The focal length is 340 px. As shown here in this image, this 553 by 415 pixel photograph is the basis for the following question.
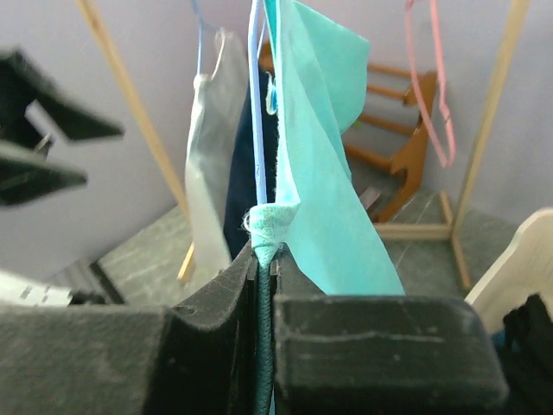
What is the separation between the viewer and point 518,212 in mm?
728

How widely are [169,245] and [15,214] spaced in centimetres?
33.3

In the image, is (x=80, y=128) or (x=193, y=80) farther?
(x=193, y=80)

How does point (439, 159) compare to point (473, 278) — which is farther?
point (439, 159)

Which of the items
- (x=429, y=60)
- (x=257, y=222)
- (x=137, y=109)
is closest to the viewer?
(x=257, y=222)

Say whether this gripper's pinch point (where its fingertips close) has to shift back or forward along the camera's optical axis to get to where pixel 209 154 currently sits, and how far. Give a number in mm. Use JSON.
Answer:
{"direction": "forward", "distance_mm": 285}

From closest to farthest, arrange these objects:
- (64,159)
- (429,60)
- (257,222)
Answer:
(257,222), (429,60), (64,159)

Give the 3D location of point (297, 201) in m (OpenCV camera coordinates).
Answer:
(0.006, -0.002, 0.135)

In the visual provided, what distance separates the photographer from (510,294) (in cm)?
59.3

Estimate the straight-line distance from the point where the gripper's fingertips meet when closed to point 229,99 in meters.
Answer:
0.438

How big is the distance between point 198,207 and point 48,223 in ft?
1.887

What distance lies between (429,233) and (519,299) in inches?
7.99

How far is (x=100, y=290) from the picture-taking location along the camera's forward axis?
802 mm

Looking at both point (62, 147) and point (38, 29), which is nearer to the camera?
point (38, 29)

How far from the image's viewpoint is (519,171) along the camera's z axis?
0.678m

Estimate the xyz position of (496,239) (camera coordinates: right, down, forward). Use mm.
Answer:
(457, 75, 720)

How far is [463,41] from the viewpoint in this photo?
0.614 meters

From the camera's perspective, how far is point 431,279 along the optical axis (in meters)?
0.678

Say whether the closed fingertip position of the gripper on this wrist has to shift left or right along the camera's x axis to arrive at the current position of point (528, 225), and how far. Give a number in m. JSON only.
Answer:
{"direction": "right", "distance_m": 0.371}

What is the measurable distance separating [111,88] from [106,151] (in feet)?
0.485

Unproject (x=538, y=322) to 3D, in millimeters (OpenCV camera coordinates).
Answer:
(385, 176, 506)

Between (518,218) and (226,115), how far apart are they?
2.171 ft

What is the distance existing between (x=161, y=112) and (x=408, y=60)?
1.959 feet

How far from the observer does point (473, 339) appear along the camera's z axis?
32mm

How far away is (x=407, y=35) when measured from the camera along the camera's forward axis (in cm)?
67.9

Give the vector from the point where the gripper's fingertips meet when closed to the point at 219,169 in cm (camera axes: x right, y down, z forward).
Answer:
(-8.0, -6.2, 29.1)

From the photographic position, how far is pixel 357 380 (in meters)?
0.029
